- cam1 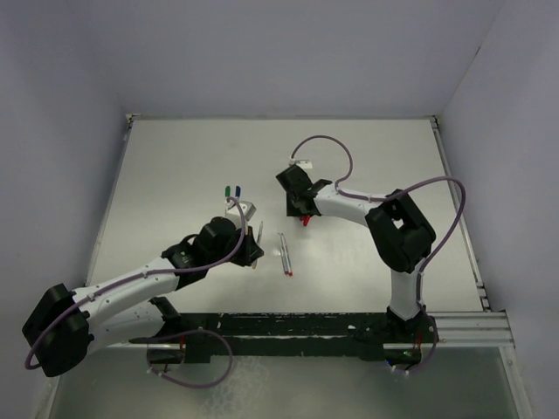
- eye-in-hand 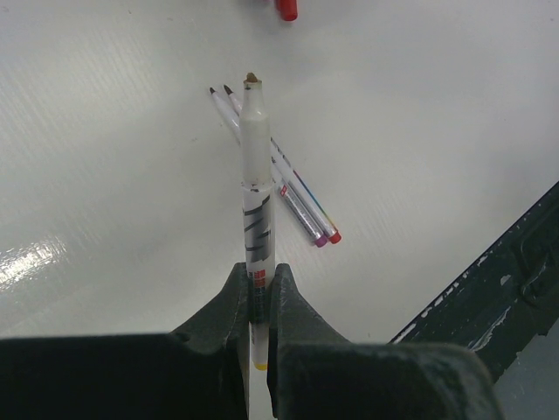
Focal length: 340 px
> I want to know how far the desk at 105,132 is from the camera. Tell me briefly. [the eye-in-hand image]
About 0.196 metres.
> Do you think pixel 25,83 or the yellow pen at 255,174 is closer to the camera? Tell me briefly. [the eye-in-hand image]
the yellow pen at 255,174
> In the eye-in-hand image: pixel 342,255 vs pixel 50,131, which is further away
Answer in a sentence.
Pixel 342,255 is further.
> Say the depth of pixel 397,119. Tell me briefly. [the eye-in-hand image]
Depth: 0.292 metres.
